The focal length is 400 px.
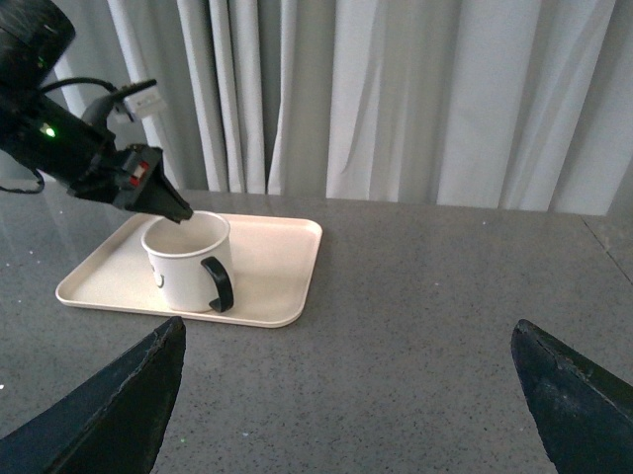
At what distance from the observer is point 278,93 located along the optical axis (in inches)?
24.39

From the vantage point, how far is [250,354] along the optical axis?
15.82 inches

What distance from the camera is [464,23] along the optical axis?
51.4cm

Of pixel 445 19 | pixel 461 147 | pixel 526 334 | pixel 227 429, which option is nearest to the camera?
pixel 526 334

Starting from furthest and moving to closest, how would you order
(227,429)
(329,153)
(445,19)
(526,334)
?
(329,153) > (445,19) > (227,429) > (526,334)

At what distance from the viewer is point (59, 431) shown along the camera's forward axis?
62 mm

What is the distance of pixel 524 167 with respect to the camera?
592 mm

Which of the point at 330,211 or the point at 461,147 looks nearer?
the point at 461,147

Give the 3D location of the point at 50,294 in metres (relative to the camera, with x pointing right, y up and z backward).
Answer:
(-0.330, -0.066, -0.484)

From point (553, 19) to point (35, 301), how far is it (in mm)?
725

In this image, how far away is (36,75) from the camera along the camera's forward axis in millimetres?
297

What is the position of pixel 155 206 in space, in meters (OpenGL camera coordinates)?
(-0.162, 0.035, -0.396)

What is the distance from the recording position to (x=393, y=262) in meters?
0.535

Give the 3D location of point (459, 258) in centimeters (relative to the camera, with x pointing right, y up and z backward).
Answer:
(19.7, -2.3, -54.3)

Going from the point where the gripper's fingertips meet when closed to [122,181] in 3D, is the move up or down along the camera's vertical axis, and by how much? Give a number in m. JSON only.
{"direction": "up", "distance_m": 0.077}

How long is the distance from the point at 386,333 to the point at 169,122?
0.525m

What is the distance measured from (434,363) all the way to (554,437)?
32.1cm

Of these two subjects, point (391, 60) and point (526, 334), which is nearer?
point (526, 334)

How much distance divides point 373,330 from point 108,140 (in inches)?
12.60

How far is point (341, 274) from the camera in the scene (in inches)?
20.25

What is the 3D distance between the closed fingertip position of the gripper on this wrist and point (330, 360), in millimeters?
309

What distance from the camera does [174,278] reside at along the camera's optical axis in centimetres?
41.7

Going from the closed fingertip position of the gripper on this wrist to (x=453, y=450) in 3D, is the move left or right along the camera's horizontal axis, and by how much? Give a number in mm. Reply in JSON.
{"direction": "right", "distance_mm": 102}

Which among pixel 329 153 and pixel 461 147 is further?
pixel 329 153

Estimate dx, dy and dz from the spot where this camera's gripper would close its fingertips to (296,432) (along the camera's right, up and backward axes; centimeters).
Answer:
(-2.5, -13.8, -22.8)

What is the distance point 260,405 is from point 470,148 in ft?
1.549

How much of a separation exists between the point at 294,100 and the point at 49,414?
0.609 metres
